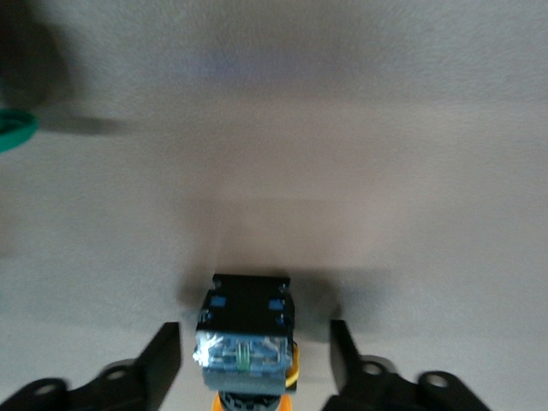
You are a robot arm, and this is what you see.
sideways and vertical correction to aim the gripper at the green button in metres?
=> Left by 0.06 m, up by 0.09 m
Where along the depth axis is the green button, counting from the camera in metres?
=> About 0.09 m
